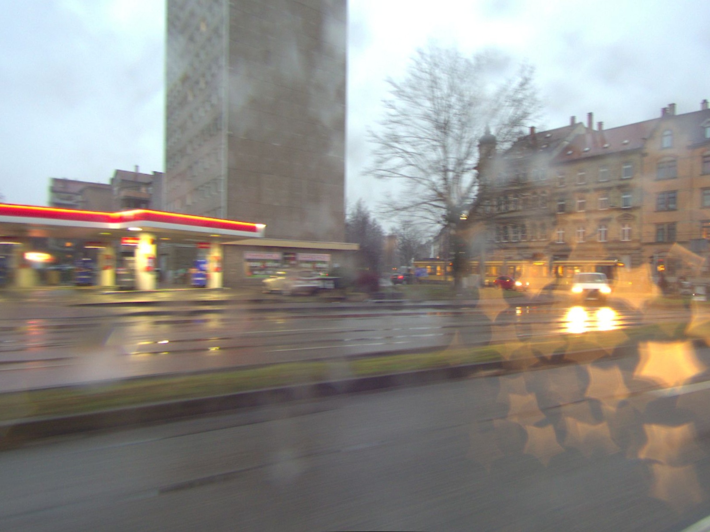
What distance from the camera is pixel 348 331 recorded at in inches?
415

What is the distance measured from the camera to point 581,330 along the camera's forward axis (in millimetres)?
9253

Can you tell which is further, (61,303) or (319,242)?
(319,242)

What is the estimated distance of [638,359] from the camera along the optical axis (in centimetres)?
702

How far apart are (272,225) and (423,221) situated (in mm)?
16934

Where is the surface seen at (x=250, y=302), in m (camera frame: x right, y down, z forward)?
(-4.95, 1.65, 20.99)

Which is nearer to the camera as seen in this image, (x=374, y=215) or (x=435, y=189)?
(x=435, y=189)

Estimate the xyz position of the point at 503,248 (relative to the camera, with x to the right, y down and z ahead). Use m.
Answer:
(21.68, -2.36, 62.44)

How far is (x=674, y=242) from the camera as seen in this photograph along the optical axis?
151 feet

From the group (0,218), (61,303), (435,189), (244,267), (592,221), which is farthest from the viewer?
(592,221)

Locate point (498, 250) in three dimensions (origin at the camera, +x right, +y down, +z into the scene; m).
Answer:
(21.14, -2.20, 63.37)

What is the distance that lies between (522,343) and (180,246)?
4388 centimetres

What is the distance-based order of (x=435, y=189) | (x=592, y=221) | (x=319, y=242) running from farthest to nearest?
(x=592, y=221) > (x=319, y=242) > (x=435, y=189)

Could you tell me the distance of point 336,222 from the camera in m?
45.8

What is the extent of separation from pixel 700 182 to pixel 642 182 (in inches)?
215

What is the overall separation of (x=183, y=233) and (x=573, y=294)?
26399 millimetres

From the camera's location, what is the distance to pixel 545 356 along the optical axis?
22.5 ft

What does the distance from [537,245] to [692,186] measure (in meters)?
18.4

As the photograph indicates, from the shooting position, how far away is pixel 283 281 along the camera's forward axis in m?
25.2

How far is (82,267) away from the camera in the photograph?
31554 millimetres

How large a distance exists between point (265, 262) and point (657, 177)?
4407 centimetres

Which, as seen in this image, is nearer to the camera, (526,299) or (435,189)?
(526,299)

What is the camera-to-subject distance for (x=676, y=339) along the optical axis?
8425mm
